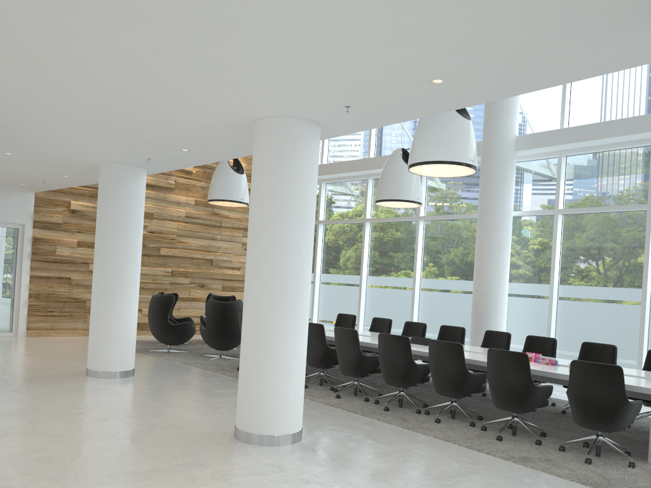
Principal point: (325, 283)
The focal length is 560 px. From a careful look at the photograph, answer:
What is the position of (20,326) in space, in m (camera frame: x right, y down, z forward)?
(-6.48, 0.92, 11.98)

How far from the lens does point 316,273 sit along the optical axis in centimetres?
1492

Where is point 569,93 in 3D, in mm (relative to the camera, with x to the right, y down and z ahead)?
(4552, -3536, 10525)

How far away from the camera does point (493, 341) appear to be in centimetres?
894

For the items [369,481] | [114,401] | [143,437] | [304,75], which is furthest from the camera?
[114,401]

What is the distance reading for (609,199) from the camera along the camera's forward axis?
9929 mm

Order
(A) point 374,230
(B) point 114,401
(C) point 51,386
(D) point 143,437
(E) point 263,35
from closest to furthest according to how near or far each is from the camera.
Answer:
(E) point 263,35
(D) point 143,437
(B) point 114,401
(C) point 51,386
(A) point 374,230

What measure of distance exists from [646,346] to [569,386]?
15.6 feet

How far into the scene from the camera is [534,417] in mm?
7177

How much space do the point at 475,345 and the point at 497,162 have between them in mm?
3480

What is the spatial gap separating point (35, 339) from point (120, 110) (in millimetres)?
8031

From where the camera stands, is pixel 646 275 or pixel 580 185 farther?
pixel 580 185

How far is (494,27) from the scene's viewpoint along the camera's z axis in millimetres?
3255

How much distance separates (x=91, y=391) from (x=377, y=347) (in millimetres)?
3842

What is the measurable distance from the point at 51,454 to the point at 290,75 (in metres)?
3.62

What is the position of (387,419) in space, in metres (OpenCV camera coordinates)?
(0.72, 1.60, 6.59)

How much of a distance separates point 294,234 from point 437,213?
7.87 meters

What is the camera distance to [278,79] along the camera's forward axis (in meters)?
4.34

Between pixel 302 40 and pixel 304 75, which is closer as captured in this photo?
pixel 302 40

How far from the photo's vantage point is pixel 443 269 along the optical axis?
40.7ft

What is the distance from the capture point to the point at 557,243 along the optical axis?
10455mm

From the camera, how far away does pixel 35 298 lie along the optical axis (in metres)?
12.1
